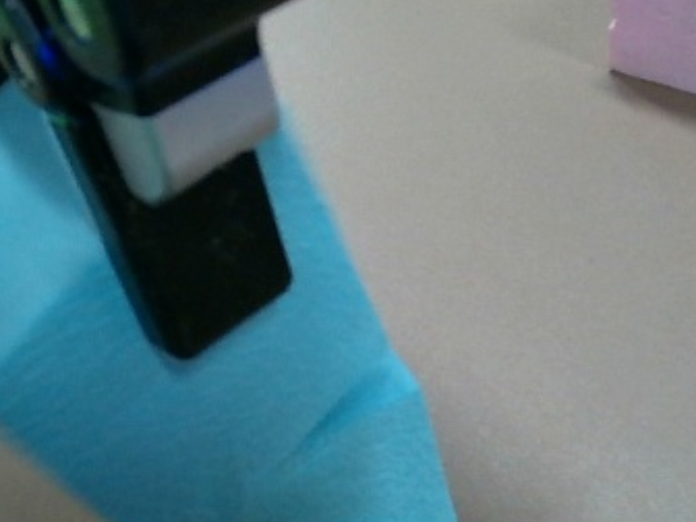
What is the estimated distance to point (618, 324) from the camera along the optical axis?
0.226m

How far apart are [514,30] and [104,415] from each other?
27.4cm

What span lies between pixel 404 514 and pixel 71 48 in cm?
12.6

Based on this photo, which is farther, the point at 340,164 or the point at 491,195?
the point at 340,164

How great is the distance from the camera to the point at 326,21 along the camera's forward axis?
390 mm

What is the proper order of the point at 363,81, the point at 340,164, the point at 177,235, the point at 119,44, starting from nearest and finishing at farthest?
1. the point at 119,44
2. the point at 177,235
3. the point at 340,164
4. the point at 363,81

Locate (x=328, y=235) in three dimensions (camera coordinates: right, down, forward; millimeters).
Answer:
(-3, -4, 130)

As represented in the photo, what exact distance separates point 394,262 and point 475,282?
0.093 feet

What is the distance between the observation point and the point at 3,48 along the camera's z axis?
9.3 centimetres

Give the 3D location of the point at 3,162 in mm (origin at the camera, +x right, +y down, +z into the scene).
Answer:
(-51, -15, 117)

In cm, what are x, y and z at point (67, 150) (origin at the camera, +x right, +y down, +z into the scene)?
(-3.3, -1.3, 9.4)

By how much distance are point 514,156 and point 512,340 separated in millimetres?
83

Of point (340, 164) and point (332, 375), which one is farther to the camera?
point (340, 164)

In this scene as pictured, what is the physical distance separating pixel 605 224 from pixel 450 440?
88 millimetres

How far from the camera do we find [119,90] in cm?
8.3

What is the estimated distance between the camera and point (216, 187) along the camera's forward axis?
0.104 meters

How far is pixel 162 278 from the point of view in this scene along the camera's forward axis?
0.105 meters

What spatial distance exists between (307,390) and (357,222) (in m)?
0.146

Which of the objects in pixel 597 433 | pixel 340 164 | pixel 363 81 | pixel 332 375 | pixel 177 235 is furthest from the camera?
pixel 363 81

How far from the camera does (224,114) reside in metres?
0.091

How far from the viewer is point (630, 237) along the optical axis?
0.247m

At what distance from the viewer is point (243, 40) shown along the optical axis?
87mm
